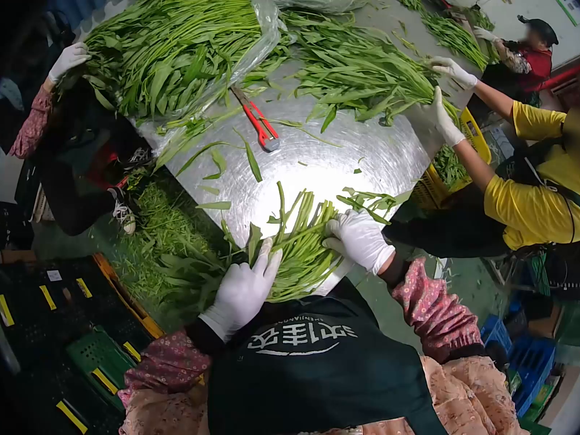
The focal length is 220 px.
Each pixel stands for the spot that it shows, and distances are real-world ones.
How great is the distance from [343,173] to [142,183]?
103.5 cm

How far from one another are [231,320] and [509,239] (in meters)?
0.714

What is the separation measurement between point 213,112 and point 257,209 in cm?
25.7

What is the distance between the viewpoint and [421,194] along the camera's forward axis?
3.135 ft

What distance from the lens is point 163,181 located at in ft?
3.234

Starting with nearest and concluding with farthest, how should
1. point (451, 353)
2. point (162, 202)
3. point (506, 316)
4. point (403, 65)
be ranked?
point (451, 353), point (403, 65), point (162, 202), point (506, 316)

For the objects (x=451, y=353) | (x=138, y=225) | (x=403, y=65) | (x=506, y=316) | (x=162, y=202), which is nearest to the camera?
(x=451, y=353)

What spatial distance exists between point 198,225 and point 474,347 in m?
1.063

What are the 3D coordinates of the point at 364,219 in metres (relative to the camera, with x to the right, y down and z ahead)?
(0.127, 0.004, 0.367)

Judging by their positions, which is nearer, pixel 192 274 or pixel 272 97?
pixel 192 274

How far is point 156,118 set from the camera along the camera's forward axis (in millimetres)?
423

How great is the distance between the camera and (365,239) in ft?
1.136

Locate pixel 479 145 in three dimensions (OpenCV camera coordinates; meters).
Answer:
(1.061, -0.417, 0.873)

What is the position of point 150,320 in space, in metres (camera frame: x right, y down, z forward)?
(-0.796, 0.566, 0.964)

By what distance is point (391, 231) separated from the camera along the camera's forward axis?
1.211 m

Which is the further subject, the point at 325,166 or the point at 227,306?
the point at 325,166

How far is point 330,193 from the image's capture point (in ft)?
1.550

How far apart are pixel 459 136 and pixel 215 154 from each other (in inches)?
23.23

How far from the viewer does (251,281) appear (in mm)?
347

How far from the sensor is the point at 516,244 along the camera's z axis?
0.374 m

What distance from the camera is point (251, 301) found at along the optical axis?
1.084ft

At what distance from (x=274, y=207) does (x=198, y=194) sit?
0.166 metres

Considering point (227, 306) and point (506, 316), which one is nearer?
point (227, 306)
